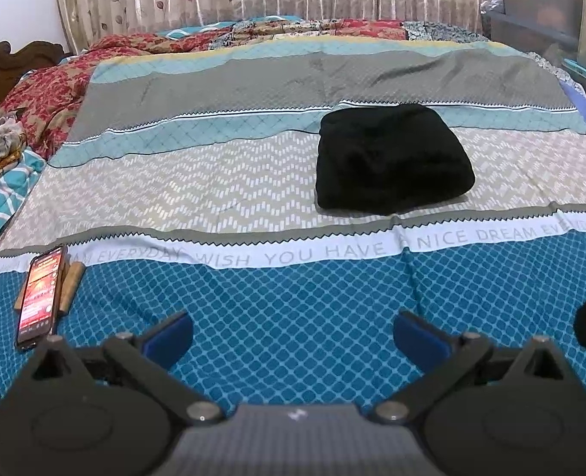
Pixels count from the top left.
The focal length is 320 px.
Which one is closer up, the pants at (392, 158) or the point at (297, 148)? the pants at (392, 158)
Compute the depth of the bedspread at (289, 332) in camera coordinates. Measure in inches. 10.4 inches
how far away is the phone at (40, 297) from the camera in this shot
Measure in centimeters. 29.3 centimeters
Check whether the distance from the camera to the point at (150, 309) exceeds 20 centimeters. yes
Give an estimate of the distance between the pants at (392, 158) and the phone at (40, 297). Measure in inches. 17.6 inches
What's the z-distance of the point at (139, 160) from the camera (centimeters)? 55.3 centimeters
